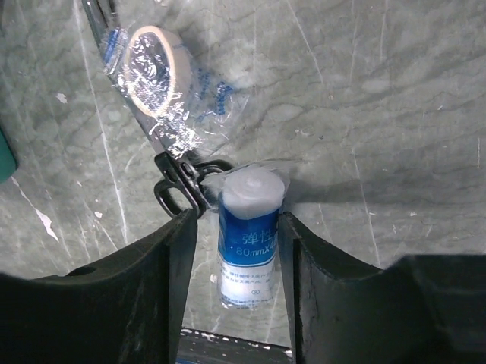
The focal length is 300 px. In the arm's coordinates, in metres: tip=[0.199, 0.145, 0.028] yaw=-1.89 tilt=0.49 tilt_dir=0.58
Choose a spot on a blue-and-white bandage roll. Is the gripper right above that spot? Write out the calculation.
Blue-and-white bandage roll: pixel (252, 195)
Spot straight below the gripper: (242, 213)
Gap right in the picture ~ 0.007 m
Gap up in the picture ~ 0.018 m
Picture right, in the arm's axes = (cos(yaw), sin(yaw)) = (cos(-1.89), sin(-1.89)) = (-0.314, -0.949)
Picture up, in the arm's axes = (-sin(yaw), cos(yaw)) = (0.949, -0.314)
Move = gap right * picture right + gap up * picture up = 0.007 * (-0.314, -0.949) + 0.018 * (0.949, -0.314) = (0.015, -0.012) m
Goal = tip + move = (0.199, 0.145) + (0.015, -0.012) = (0.214, 0.133) m
Length of the move = sqrt(0.015**2 + (-0.012)**2) = 0.019 m
Lined up (within 0.02 m)? 0.019 < 0.02, so yes
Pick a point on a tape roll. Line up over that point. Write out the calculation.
Tape roll: pixel (178, 56)
Spot straight below the gripper: (242, 213)
Gap right in the picture ~ -0.033 m
Gap up in the picture ~ 0.070 m
Picture right, in the arm's axes = (cos(yaw), sin(yaw)) = (cos(-1.89), sin(-1.89)) = (-0.314, -0.949)
Picture up, in the arm's axes = (-sin(yaw), cos(yaw)) = (0.949, -0.314)
Move = gap right * picture right + gap up * picture up = -0.033 * (-0.314, -0.949) + 0.070 * (0.949, -0.314) = (0.077, 0.009) m
Goal = tip + move = (0.199, 0.145) + (0.077, 0.009) = (0.276, 0.154) m
Length of the move = sqrt(0.077**2 + 0.009**2) = 0.078 m
Lined up before the move (within 0.02 m)? 0.078 >= 0.02, so no
